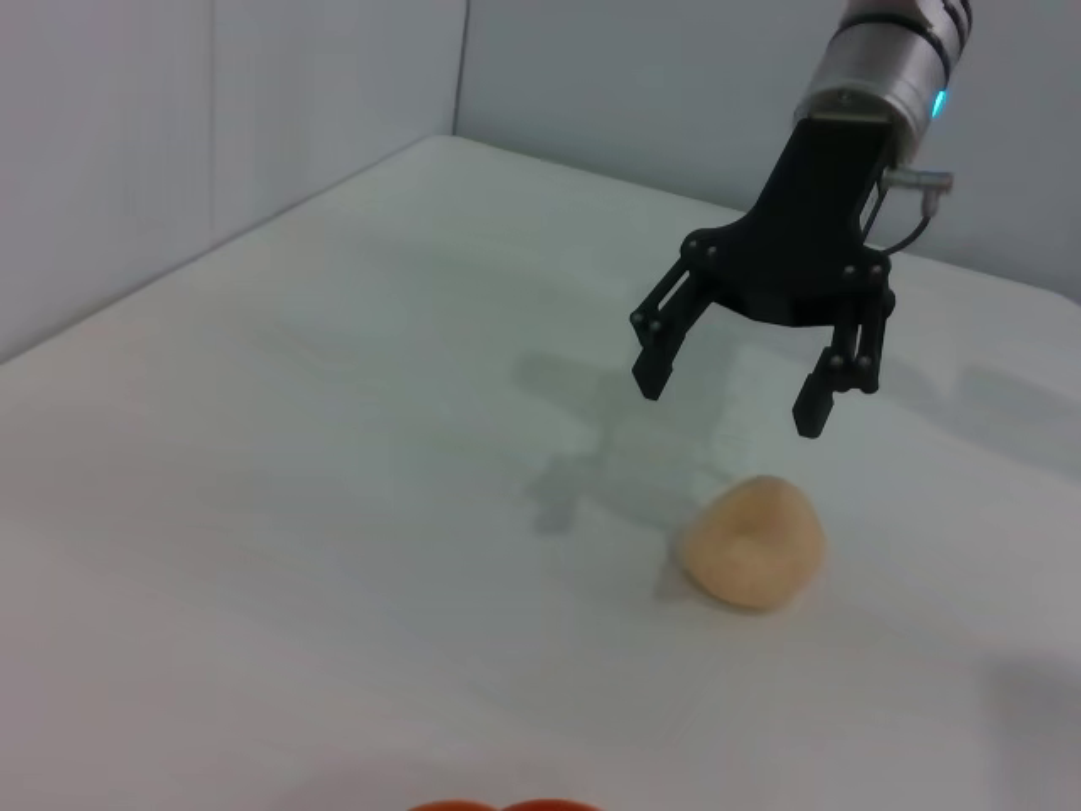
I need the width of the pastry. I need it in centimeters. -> For the pastry, the width is 6.5 cm.
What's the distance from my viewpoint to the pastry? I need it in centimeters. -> The z-distance from the camera to the pastry is 47.0 cm.
